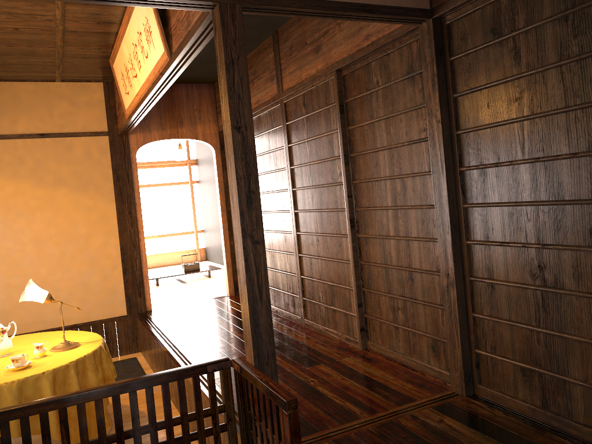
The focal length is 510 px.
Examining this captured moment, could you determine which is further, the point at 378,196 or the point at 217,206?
the point at 217,206

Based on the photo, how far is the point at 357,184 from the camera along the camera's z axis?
11.9 ft

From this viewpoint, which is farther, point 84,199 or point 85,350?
point 84,199

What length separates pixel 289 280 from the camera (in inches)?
188

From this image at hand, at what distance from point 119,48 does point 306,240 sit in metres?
2.26

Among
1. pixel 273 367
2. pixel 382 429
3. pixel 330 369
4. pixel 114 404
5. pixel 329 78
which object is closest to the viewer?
pixel 114 404

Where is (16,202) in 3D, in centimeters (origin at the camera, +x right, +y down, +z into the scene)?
(-288, -5, 528)

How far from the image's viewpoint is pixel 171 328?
16.0 feet

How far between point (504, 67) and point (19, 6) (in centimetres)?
313

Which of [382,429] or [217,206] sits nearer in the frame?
[382,429]

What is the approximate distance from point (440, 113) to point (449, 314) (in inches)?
42.5

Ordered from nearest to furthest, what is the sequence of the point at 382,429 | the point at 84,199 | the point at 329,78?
the point at 382,429 → the point at 329,78 → the point at 84,199

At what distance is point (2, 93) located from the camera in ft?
17.2

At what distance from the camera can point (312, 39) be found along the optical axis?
388cm

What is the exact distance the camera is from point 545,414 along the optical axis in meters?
2.34

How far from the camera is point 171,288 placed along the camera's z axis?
7.32 metres

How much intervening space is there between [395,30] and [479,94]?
714 millimetres

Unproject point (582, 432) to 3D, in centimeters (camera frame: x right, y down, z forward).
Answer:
(121, 95, 217)

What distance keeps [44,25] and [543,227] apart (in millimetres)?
3690

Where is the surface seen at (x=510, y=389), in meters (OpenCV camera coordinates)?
(1.06, 0.90, 2.54)

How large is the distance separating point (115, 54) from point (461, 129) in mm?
3218

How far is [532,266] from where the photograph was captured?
2.34 metres

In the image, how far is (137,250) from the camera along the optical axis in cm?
577
